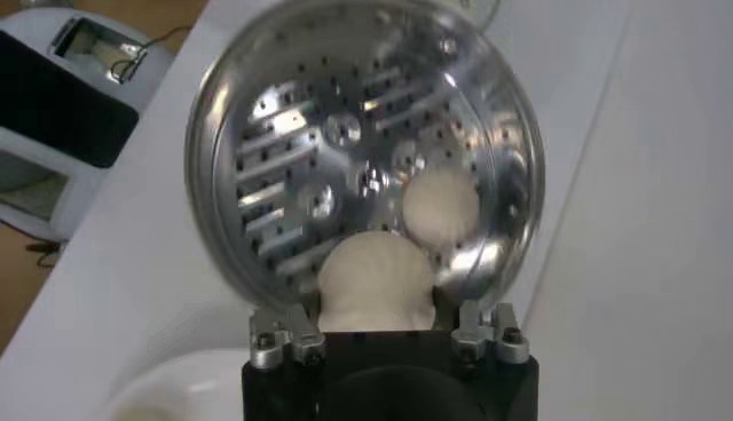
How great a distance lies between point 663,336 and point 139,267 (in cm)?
76.7

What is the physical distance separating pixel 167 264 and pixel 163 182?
0.341ft

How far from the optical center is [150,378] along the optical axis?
0.426 metres

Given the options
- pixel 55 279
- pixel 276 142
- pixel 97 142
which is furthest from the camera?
pixel 97 142

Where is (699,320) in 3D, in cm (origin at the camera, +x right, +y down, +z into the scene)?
(53.0, 16.6, 60.0)

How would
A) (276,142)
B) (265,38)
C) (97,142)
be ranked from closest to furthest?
1. (265,38)
2. (276,142)
3. (97,142)

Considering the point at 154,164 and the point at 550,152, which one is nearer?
the point at 154,164

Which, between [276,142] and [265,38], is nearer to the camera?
[265,38]

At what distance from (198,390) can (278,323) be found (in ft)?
1.188

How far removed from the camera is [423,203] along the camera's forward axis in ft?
1.128

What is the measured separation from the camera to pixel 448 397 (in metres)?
0.127

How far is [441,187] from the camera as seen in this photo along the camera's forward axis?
34.4 centimetres

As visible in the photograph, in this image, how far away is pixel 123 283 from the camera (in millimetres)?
456

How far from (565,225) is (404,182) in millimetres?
344

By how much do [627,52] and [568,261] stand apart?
37.0 centimetres

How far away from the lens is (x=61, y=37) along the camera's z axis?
955mm

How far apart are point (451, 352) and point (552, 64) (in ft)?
1.985

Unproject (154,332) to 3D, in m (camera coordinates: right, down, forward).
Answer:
(-0.263, 0.140, 0.457)

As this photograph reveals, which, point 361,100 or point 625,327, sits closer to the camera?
point 361,100

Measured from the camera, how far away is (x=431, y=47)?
0.344 meters

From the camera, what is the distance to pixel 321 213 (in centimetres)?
35.8

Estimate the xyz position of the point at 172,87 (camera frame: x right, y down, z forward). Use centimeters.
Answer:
(-25.5, -16.8, 48.5)

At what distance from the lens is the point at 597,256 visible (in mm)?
581
